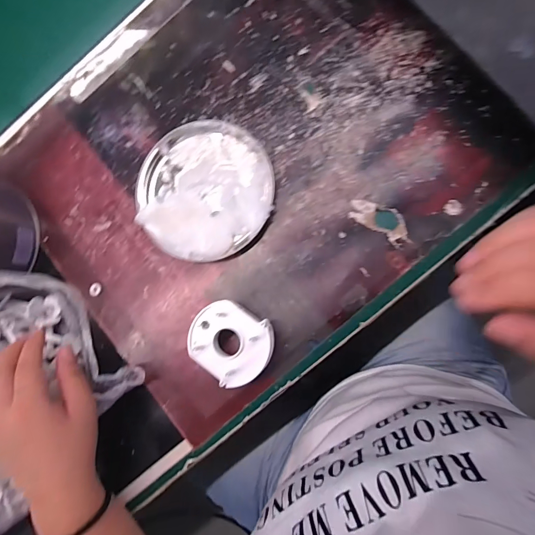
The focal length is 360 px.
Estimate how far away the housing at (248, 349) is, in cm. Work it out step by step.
Opposite edges: (229, 300), (229, 389)
Actual size ≈ 7.8 cm
Apparent size = 389 - 300 = 89 px
Distance = focal length · actual size / apparent size = 360 · 7.8 / 89 = 31.6 cm
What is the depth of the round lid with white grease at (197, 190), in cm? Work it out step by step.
Opposite edges: (205, 119), (205, 262)
Actual size ≈ 13.3 cm
Apparent size = 262 - 119 = 143 px
Distance = focal length · actual size / apparent size = 360 · 13.3 / 143 = 33.5 cm
